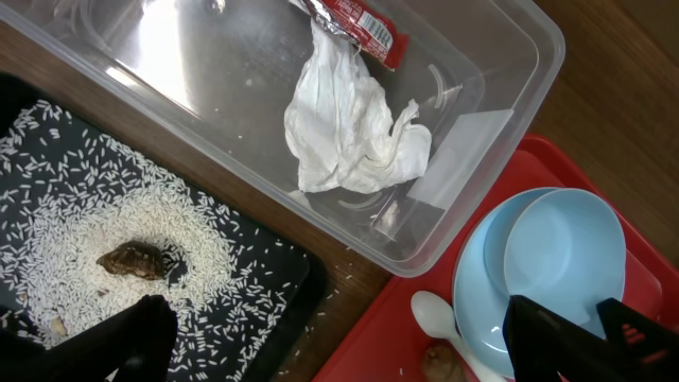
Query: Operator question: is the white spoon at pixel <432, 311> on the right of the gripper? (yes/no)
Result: Yes.
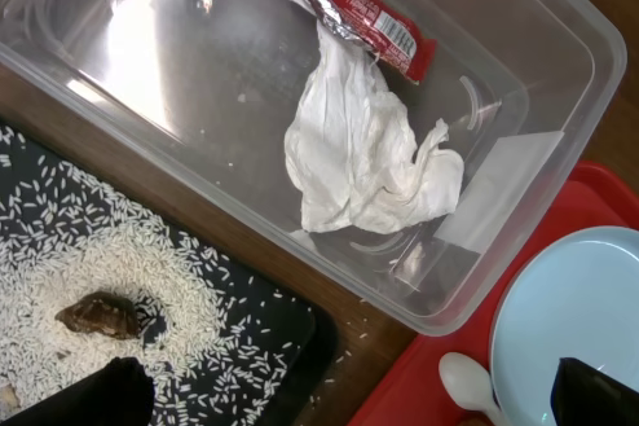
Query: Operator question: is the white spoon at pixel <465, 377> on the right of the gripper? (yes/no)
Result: Yes.
